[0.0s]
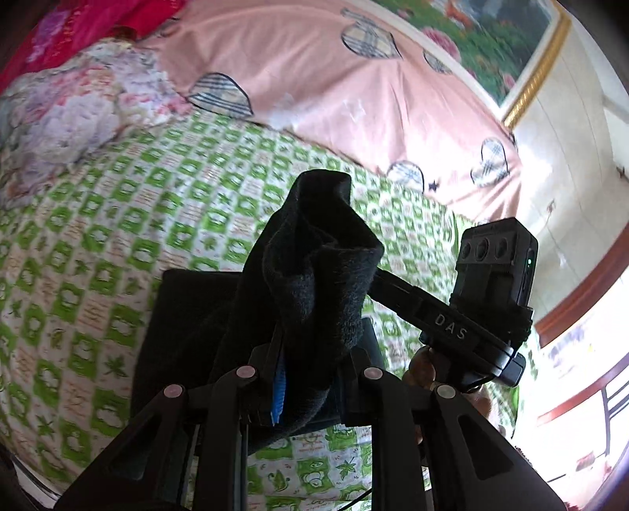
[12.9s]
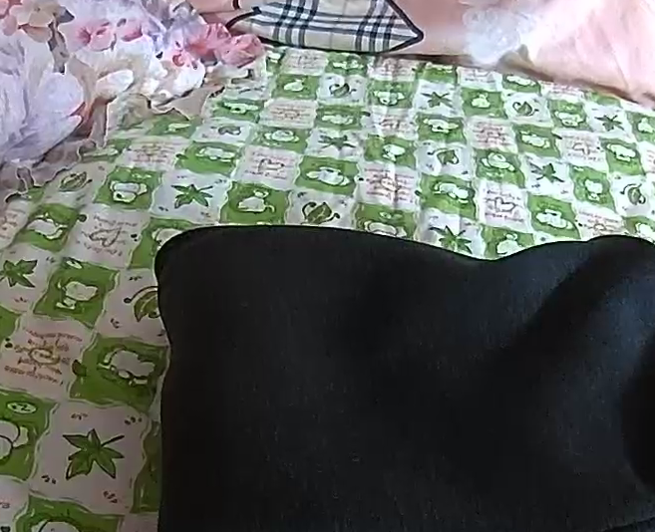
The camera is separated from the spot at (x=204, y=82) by 0.537 metres.
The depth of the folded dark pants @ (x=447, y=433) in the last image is 0.185 metres.
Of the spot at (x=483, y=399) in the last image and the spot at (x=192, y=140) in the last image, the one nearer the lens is the spot at (x=483, y=399) in the last image.
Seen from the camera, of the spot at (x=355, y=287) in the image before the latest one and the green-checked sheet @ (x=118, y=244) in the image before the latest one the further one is the green-checked sheet @ (x=118, y=244) in the image before the latest one.
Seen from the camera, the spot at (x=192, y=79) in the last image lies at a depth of 0.530 metres.
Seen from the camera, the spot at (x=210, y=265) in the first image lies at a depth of 0.307 metres.
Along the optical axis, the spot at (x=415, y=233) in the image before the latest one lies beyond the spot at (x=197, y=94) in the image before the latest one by 0.191 metres.
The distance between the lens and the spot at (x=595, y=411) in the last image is 0.203 metres.
